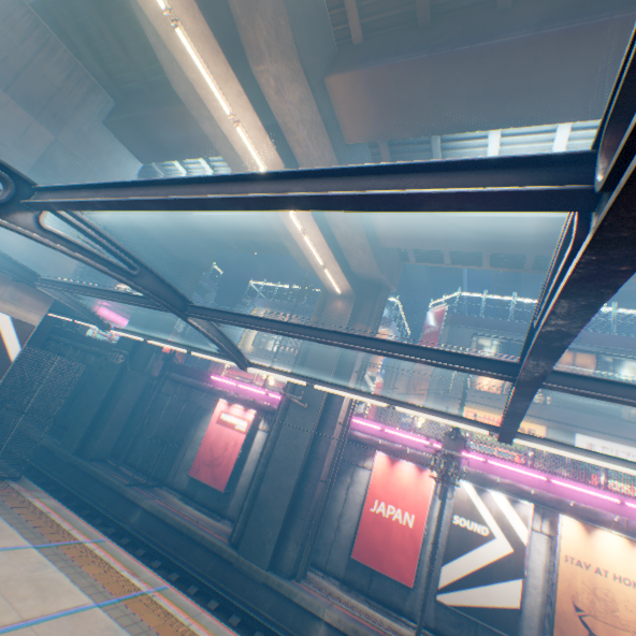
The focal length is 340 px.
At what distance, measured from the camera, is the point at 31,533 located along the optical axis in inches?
393

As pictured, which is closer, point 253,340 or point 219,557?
point 219,557

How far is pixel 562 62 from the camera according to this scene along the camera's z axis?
24.2 feet

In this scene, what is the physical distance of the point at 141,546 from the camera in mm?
14568

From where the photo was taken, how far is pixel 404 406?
8.50 meters

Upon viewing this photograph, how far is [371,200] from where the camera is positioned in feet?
8.77

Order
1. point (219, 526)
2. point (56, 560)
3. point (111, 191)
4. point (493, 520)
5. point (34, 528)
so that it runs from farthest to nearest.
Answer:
point (219, 526)
point (493, 520)
point (34, 528)
point (56, 560)
point (111, 191)

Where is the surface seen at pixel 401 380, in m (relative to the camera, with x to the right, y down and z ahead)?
(8.42, 6.37, 34.89)

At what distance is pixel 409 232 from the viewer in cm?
1397

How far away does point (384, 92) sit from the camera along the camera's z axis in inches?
361

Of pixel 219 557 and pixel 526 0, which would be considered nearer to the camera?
pixel 526 0

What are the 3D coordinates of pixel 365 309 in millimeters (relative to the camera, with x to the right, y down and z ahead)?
(2413, -410, 17465)

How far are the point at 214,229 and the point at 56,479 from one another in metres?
15.5

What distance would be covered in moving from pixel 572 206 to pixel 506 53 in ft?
25.6

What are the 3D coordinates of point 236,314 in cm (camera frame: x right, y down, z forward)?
(-179, -8, 757)

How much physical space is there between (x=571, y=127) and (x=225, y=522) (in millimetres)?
21349

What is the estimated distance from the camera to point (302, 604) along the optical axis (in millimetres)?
12493

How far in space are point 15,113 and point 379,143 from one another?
12.5 m

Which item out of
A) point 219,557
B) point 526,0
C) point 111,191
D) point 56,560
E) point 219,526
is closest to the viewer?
point 111,191

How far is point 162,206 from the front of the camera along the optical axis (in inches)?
151

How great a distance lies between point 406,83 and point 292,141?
3.55m

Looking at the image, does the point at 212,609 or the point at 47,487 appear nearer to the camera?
the point at 212,609

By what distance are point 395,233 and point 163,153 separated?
1034cm
